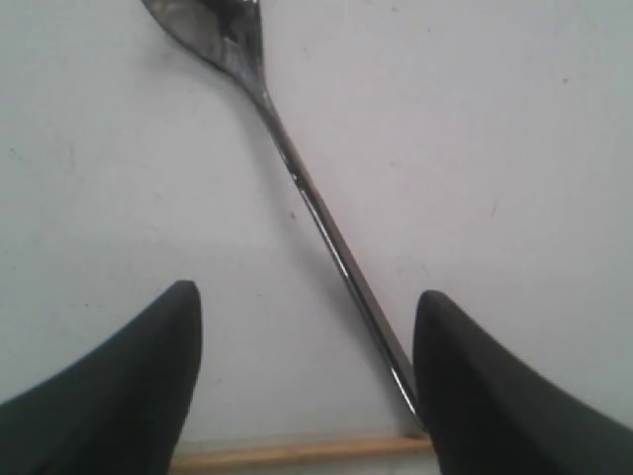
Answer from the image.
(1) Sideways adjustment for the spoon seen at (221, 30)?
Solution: Left 2.6 centimeters
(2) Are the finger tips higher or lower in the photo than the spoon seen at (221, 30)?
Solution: Lower
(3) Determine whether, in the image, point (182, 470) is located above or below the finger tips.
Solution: Below
